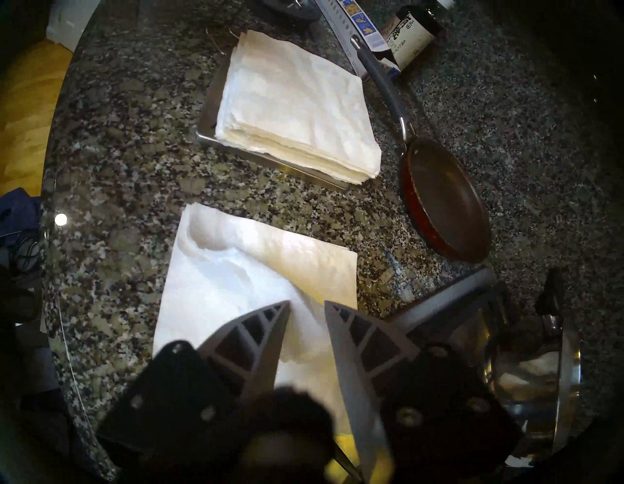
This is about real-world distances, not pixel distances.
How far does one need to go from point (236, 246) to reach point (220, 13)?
14.69 inches

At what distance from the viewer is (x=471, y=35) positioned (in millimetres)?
365

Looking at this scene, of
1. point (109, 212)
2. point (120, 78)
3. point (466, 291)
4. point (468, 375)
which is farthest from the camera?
point (466, 291)

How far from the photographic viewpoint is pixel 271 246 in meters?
0.21

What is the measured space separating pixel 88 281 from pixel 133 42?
10.64 inches

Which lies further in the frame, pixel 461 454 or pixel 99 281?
pixel 99 281

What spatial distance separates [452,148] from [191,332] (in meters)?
0.55

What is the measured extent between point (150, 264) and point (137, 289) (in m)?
0.02

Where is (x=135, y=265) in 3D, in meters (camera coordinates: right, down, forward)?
(-0.123, 0.018, 0.157)

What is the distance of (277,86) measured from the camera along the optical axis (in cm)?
22.4

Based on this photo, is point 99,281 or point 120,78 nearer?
point 99,281

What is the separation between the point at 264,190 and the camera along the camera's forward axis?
9.09 inches

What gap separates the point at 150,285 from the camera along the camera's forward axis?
15.8cm

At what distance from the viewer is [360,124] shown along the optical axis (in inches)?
10.81

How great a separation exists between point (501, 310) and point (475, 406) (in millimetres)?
431

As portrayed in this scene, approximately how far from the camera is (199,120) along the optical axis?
0.693ft

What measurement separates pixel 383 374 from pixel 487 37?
1.981 ft

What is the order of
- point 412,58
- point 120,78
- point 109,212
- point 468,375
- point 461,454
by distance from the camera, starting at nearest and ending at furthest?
point 461,454, point 468,375, point 109,212, point 120,78, point 412,58

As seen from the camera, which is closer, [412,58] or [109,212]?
[109,212]

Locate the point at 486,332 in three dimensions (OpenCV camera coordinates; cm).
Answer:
(26.4, 13.7, 31.3)

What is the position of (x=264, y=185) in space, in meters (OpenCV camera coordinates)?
(-0.043, -0.054, 0.233)

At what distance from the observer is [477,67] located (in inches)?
14.87

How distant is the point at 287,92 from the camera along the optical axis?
230 millimetres
